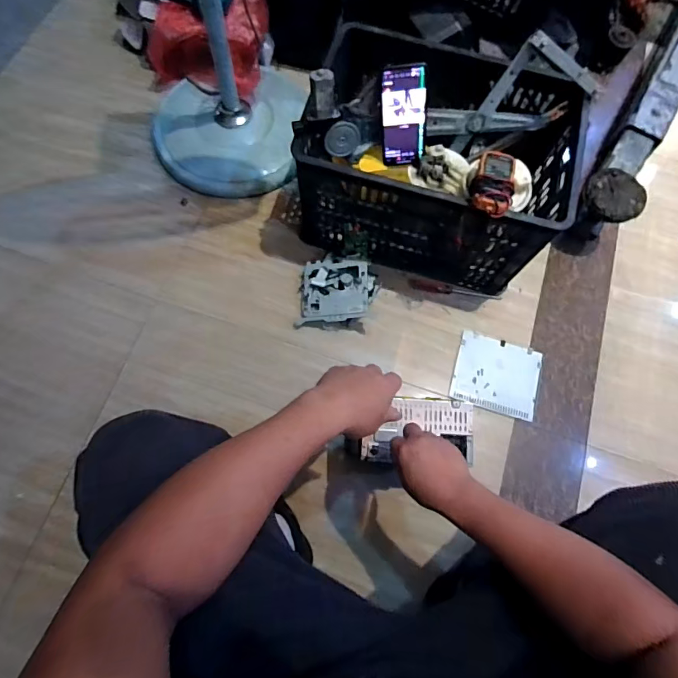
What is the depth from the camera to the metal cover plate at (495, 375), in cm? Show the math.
Edge pixels: (454, 364), (537, 389)
Physical size across the line of sight ≈ 18.3 cm
Apparent size = sqrt((537 - 454)^2 + (389 - 364)^2) = 87 px
Focal length ≈ 440 px
Depth = focal length * physical size / apparent size = 440 * 18.3 / 87 = 92.6 cm
